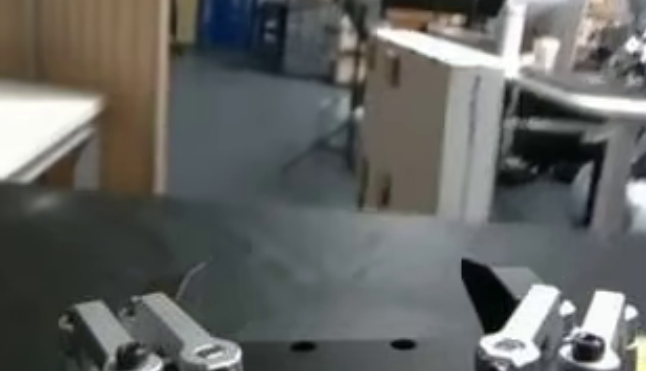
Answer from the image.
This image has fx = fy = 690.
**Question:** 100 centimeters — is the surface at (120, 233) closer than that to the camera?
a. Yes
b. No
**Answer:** a

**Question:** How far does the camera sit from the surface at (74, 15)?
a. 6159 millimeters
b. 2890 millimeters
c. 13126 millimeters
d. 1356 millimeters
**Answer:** d

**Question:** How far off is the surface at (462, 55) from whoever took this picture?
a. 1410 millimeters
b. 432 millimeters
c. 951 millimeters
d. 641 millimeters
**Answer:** a

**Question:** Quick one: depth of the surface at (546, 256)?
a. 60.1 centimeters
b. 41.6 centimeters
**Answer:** a

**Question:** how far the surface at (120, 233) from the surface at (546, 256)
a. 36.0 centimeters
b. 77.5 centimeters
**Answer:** a

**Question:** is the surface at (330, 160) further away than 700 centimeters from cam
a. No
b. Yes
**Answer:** a

